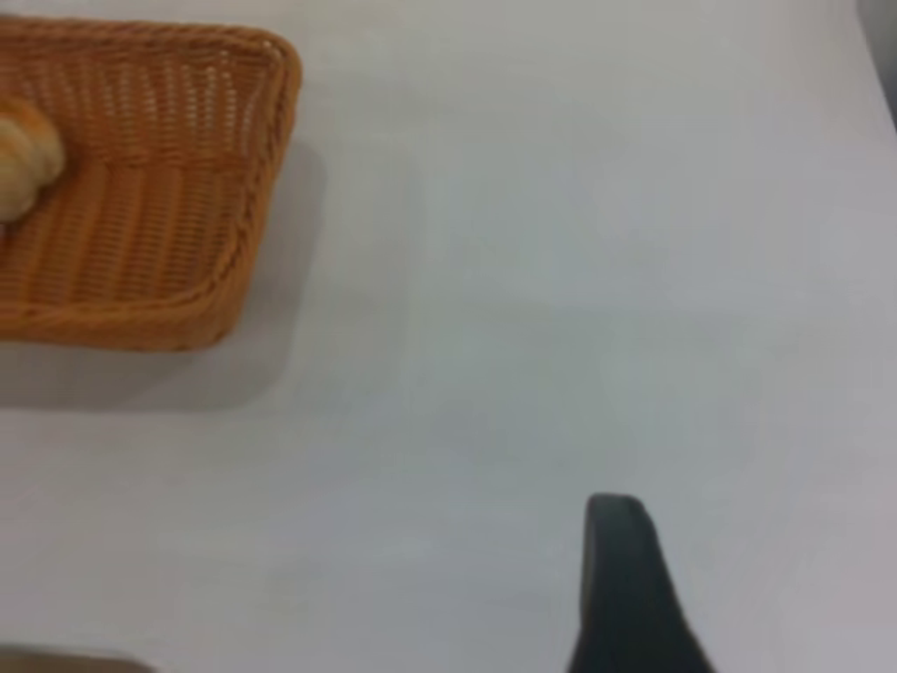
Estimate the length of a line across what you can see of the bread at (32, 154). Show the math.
Physical span ≈ 5.7 cm
Endpoints: (32, 105), (32, 206)
Apparent span = 206 − 105 = 101 px
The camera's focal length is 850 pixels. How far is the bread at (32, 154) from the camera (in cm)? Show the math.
Depth = focal length × physical span / apparent span = 850 × 5.7 / 101 = 48.0 cm
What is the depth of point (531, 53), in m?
0.602
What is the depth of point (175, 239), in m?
0.498
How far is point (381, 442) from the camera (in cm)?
45.0
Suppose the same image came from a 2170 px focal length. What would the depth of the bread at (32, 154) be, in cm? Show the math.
Depth = focal length × physical span / apparent span = 2170 × 5.7 / 101 = 122.5 cm
